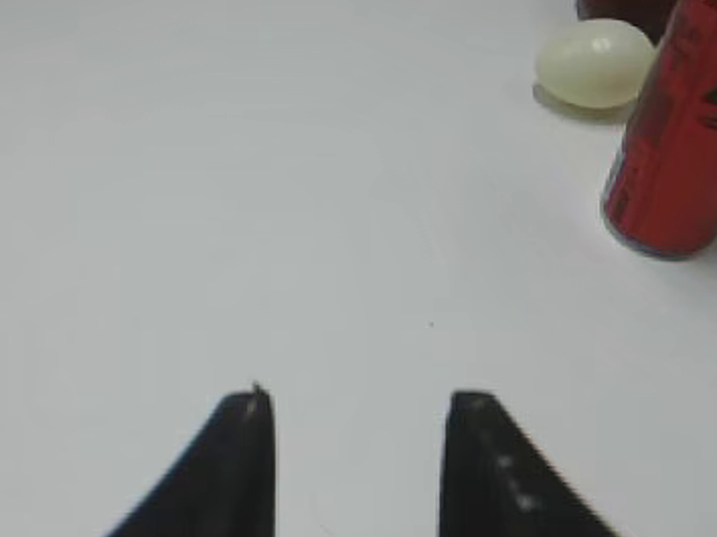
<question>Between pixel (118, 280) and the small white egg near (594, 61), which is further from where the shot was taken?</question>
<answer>the small white egg near (594, 61)</answer>
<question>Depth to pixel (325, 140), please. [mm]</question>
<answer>482 millimeters</answer>
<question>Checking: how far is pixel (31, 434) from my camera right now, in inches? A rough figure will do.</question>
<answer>15 inches</answer>
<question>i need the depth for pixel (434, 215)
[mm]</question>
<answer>455 millimeters</answer>
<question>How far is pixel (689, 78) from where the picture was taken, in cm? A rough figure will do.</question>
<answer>38 centimeters</answer>
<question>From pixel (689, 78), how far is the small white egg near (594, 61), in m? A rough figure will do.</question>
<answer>0.11 meters</answer>
